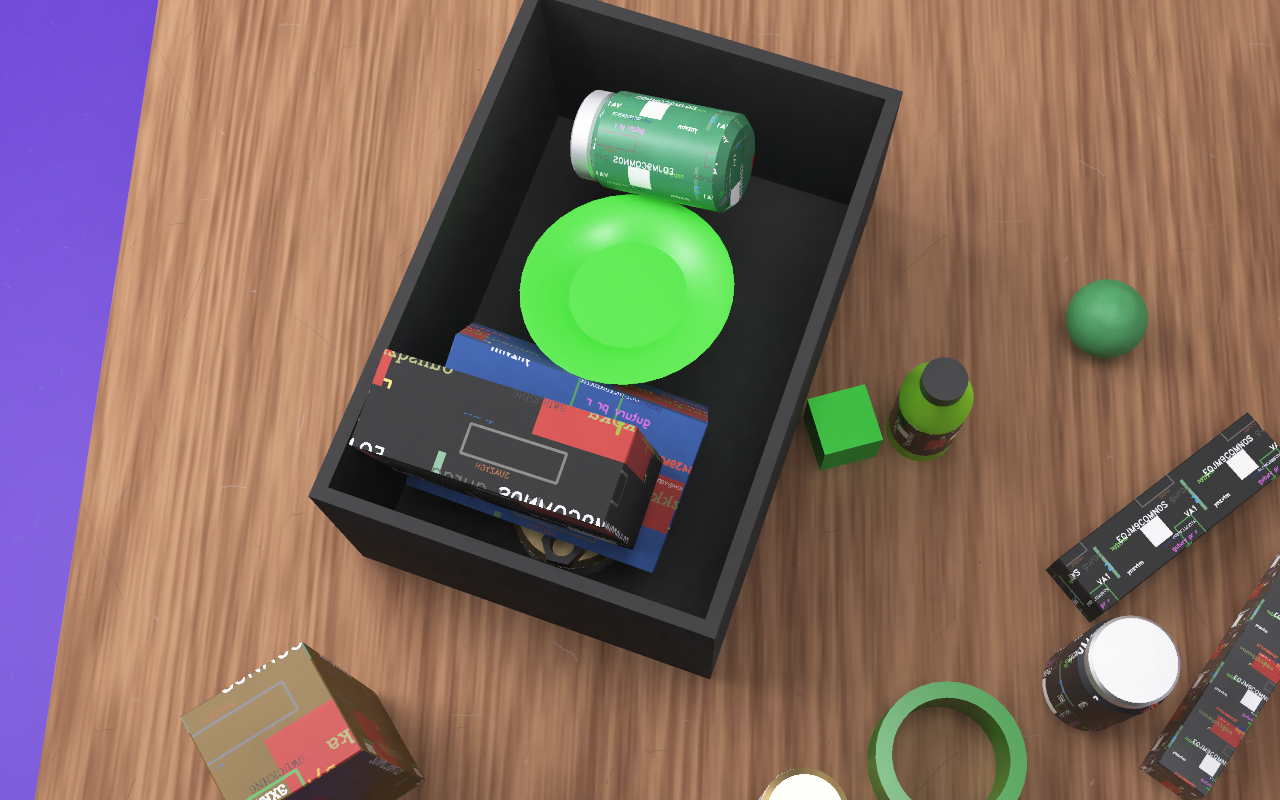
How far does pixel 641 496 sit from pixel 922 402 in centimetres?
20.9

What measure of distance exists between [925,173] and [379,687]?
1.820 ft

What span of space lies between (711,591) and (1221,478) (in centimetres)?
35.8

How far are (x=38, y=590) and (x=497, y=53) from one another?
0.94 m

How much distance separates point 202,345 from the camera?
1.16 metres

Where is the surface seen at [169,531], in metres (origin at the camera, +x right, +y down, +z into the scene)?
(-0.337, 0.094, 1.112)

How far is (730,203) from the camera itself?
39.77 inches

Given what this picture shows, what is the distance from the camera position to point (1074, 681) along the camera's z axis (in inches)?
38.39

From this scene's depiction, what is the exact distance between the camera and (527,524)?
3.282 feet

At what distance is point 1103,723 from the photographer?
1003 millimetres

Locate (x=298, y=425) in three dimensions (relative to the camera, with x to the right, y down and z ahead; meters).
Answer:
(-0.249, 0.019, 1.135)

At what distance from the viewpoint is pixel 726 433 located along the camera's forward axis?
3.677ft

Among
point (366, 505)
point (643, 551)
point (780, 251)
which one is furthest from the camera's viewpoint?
point (780, 251)

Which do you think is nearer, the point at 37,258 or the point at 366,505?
the point at 366,505

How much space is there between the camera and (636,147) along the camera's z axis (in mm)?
1000

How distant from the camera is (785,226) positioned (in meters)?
1.17

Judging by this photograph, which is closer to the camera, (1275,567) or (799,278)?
(1275,567)
